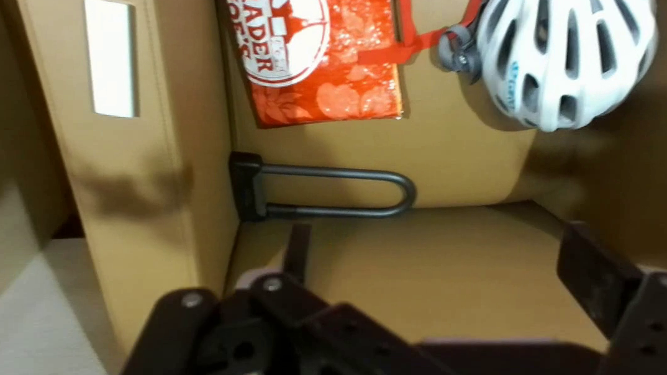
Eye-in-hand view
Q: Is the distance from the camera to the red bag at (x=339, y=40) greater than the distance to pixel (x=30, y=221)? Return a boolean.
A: False
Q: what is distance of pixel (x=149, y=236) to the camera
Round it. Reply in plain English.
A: About 46 centimeters.
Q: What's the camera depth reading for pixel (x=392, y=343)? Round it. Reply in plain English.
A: That's 9 centimeters.
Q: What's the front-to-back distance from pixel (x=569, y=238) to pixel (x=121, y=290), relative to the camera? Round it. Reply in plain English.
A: Something like 34 centimeters.
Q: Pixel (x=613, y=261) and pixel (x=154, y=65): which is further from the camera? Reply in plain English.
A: Pixel (x=154, y=65) is deeper.
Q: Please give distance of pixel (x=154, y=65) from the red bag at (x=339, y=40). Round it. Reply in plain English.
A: About 26 centimeters.
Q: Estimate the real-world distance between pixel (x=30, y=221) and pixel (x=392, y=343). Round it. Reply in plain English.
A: Close to 120 centimeters.
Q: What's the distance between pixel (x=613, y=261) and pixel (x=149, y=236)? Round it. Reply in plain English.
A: Straight line: 42 centimeters.
